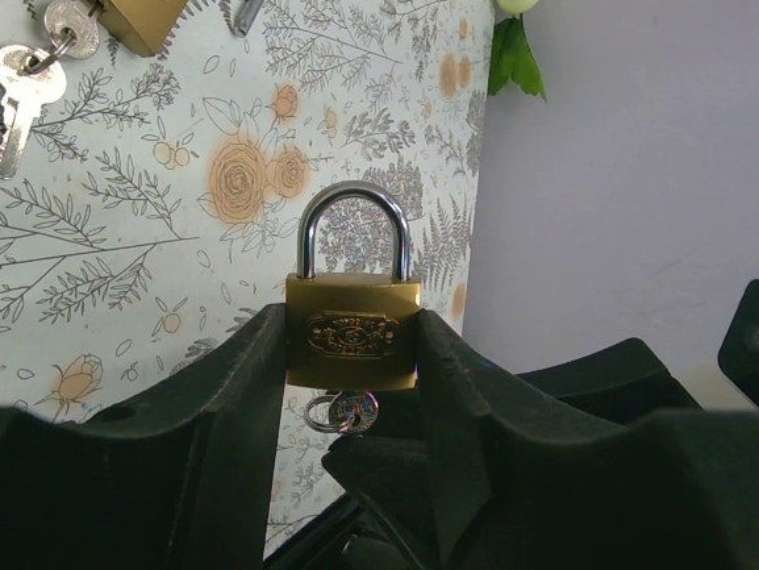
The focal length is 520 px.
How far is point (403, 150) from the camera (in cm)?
41.1
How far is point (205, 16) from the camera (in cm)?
23.1
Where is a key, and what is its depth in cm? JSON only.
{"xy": [42, 88], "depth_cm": 17.5}
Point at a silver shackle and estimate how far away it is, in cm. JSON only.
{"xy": [399, 224], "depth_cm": 13.9}
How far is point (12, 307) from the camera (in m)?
0.177
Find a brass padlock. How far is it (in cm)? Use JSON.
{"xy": [349, 320], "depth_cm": 13.5}
